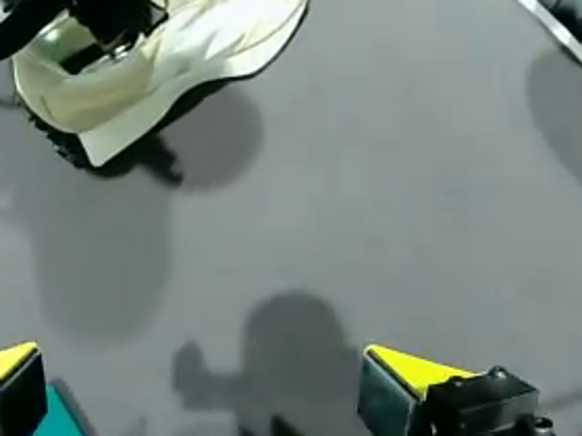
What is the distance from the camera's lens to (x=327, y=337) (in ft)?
1.00

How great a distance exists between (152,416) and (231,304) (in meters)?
0.10

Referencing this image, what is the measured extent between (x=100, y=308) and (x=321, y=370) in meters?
0.17

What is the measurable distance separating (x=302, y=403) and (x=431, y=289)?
12.6 cm

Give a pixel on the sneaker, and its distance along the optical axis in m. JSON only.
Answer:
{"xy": [198, 11], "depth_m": 0.287}

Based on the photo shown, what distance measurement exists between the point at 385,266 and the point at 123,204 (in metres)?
0.21

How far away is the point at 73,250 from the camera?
12.16 inches

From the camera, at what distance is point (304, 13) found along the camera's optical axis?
39.7cm

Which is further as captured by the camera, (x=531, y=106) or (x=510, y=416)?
(x=531, y=106)

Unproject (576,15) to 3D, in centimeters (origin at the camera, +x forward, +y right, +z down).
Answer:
(69.3, 60.7, -39.4)

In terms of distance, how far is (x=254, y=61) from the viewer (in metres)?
0.36

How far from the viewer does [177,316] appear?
30.1cm

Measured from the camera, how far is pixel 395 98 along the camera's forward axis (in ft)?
1.22

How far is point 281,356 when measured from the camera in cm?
29.8

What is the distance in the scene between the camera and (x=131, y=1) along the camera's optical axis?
0.640 ft

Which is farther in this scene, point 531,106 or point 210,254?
point 531,106

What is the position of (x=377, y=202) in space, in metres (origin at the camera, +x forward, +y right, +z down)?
(0.339, 0.067, -0.012)

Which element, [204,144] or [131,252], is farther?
[204,144]
